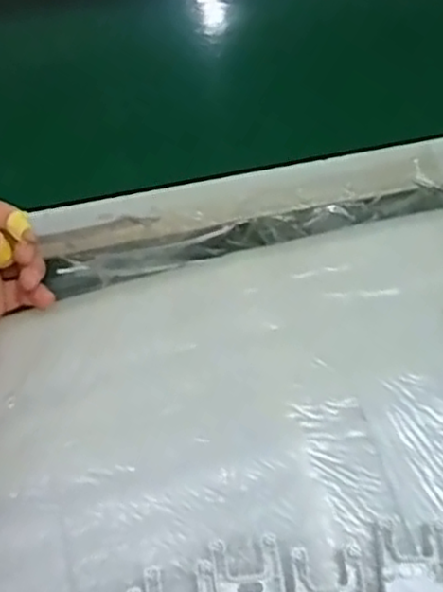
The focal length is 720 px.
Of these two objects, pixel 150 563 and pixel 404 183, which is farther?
pixel 404 183

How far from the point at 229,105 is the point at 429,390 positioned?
47.5cm

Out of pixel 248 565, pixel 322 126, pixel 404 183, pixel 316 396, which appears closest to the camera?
pixel 248 565

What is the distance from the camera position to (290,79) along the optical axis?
80.0 cm

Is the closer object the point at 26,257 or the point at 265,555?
the point at 265,555

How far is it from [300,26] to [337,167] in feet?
1.016

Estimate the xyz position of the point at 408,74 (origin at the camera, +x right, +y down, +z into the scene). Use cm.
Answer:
(19.3, -22.9, 74.0)

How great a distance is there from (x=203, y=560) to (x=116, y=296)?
179 millimetres

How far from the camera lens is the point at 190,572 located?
416mm

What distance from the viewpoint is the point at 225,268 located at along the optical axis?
50.2 centimetres

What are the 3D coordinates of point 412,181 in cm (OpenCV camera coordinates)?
(14.0, -8.4, 52.9)

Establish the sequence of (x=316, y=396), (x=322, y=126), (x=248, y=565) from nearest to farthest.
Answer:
(x=248, y=565) < (x=316, y=396) < (x=322, y=126)

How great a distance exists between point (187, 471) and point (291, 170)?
0.233m

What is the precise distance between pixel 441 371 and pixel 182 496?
0.601 ft

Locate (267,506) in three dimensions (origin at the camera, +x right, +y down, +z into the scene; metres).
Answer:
(0.027, 0.124, 0.432)

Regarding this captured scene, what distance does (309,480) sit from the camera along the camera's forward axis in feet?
1.448

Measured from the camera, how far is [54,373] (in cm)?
47.0

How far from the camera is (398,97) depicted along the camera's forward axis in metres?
0.748

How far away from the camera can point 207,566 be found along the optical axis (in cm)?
41.6

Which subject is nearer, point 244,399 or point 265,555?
point 265,555

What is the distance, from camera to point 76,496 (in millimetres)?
440

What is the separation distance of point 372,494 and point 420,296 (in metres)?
0.135

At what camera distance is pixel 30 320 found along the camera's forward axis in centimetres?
48.1
